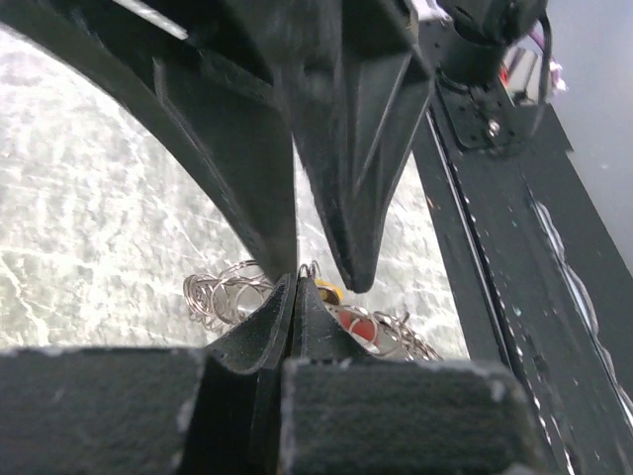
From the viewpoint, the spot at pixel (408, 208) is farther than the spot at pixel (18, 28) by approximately 27.5 centimeters.
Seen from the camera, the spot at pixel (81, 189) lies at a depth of 39.1 centimeters.
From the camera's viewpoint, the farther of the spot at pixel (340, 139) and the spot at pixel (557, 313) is the spot at pixel (557, 313).
